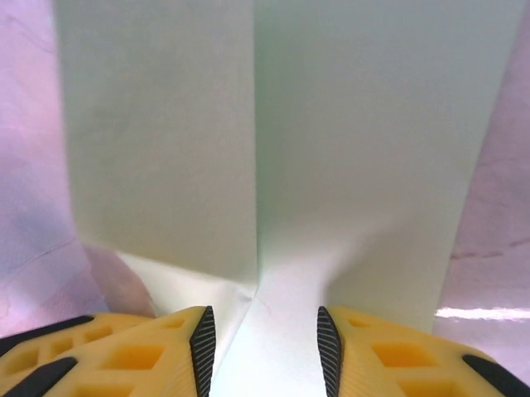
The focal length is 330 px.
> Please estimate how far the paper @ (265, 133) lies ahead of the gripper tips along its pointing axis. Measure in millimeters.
Measured along the approach axis, the fingertips are short of the paper @ (265, 133) by 6 millimeters.
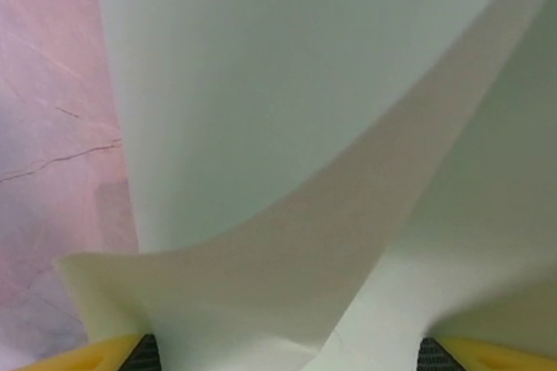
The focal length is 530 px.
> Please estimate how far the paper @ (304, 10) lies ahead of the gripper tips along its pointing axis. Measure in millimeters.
Measured along the approach axis, the fingertips are short of the paper @ (304, 10) by 9 millimeters.
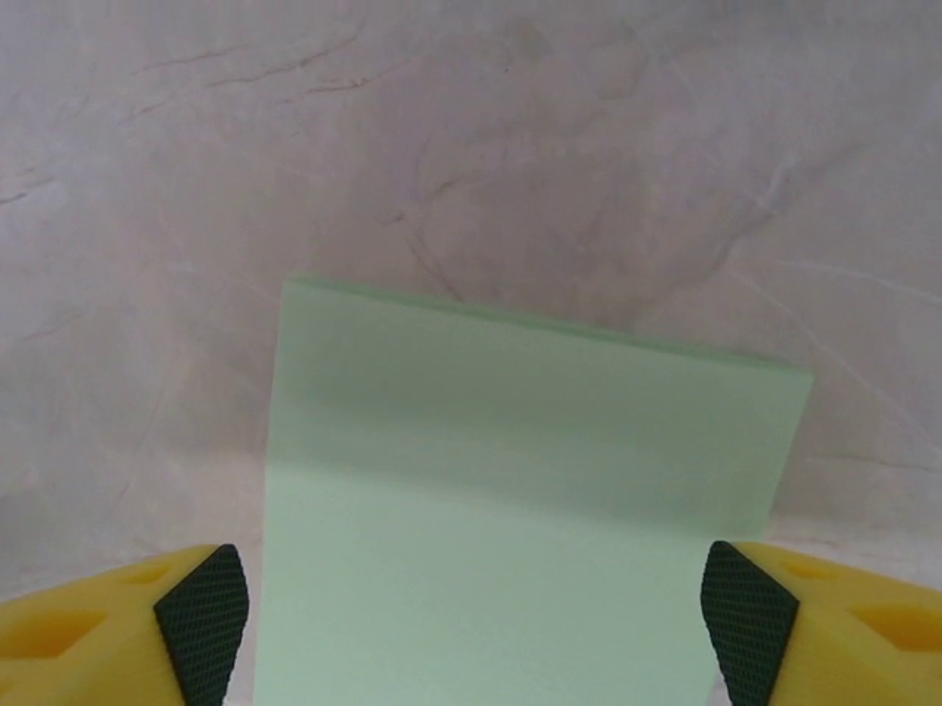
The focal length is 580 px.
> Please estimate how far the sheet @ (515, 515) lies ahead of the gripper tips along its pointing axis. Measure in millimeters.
Measured along the approach axis, the fingertips are short of the sheet @ (515, 515) by 20 millimeters.
